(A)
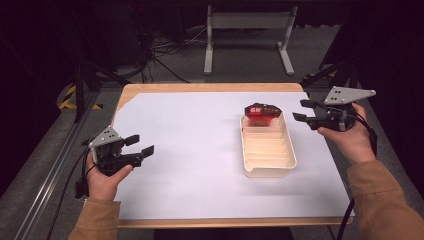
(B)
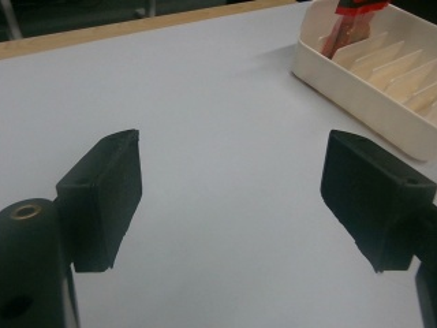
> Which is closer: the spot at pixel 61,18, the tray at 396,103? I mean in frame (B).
the tray at 396,103
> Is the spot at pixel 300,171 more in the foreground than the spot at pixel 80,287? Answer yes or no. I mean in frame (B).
no
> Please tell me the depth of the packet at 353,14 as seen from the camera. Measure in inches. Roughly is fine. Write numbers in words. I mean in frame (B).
fourteen inches
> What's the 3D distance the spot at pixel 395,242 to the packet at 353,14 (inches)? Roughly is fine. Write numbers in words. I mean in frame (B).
fourteen inches
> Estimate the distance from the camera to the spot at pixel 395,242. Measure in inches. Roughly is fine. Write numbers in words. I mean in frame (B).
three inches
